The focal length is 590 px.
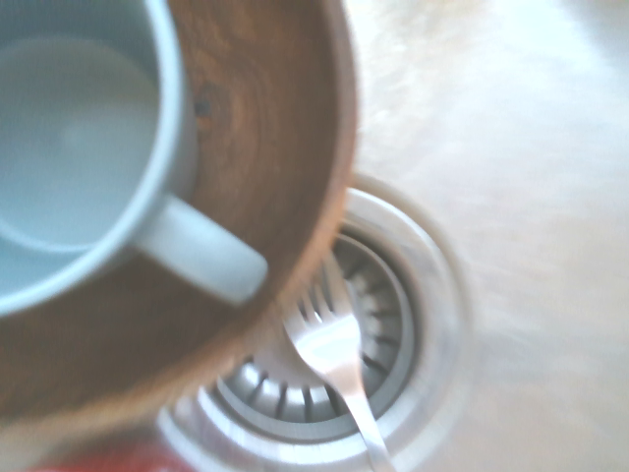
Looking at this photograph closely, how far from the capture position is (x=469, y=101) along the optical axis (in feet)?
0.728

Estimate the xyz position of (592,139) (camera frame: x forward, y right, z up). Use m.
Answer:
(0.222, 0.102, 0.034)

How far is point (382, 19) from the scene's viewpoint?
0.724 feet

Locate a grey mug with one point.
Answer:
(87, 147)

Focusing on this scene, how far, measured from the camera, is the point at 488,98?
0.222 meters

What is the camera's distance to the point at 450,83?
222mm

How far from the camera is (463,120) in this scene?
8.73 inches

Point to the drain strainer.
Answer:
[394,324]

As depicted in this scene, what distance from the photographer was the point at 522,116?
22.2cm

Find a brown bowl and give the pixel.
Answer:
(284,147)

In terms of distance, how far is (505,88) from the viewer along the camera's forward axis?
22.2 cm

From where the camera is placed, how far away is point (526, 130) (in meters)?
0.221

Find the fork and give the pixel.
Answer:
[334,359]

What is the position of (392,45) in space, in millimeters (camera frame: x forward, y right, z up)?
(221, 28, 68)
